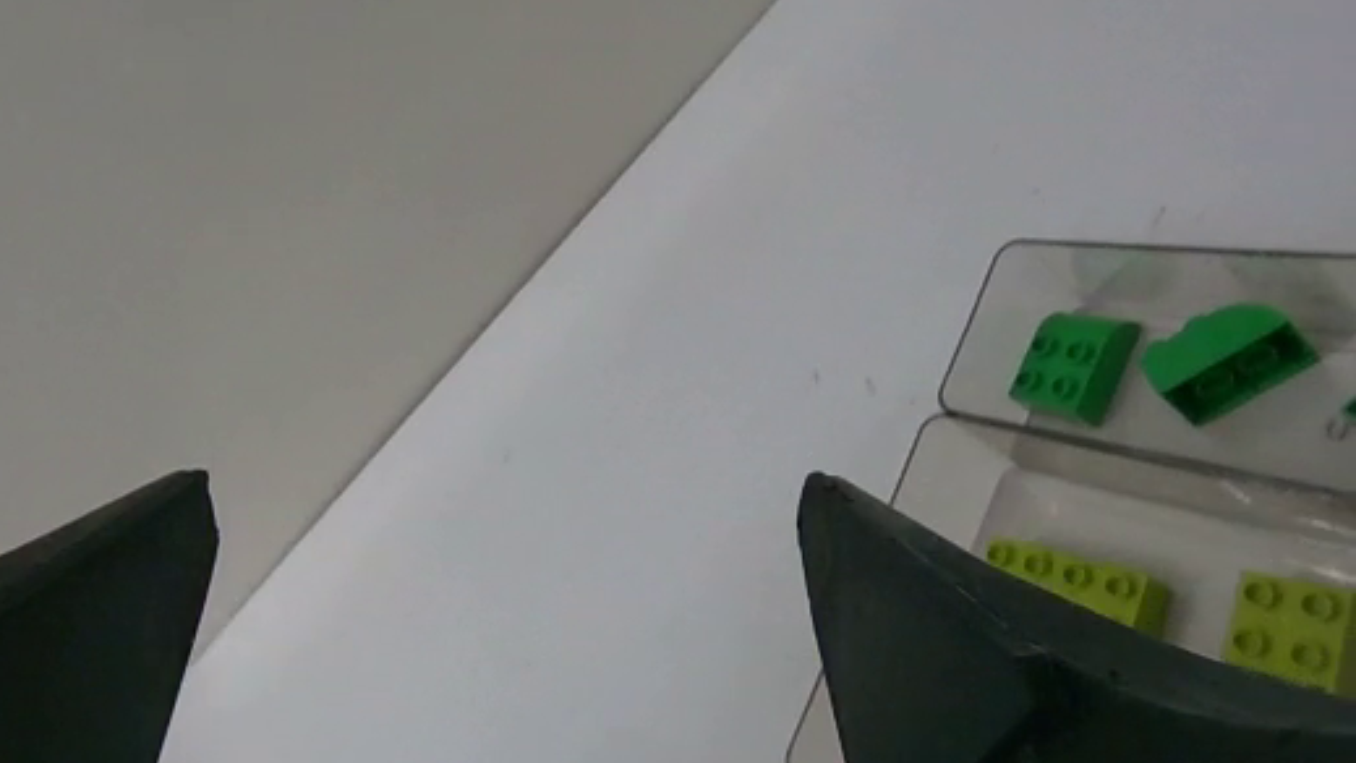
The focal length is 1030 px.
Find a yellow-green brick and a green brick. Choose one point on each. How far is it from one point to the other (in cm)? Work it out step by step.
Yellow-green brick: at (1109, 589), depth ≈ 36.9 cm
Green brick: at (1075, 361), depth ≈ 41.6 cm
Offset across the image ≈ 8.3 cm
Depth offset = 41.6 - 36.9 = 4.7 cm
Straight-line distance = sqrt(offset across the image^2 + depth offset^2) = sqrt(8.3^2 + 4.7^2) = 9.5 cm
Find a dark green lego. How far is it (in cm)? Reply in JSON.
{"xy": [1231, 354], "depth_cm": 36.6}
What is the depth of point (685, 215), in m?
0.711
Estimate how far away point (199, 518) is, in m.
0.145
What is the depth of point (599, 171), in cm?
80.4
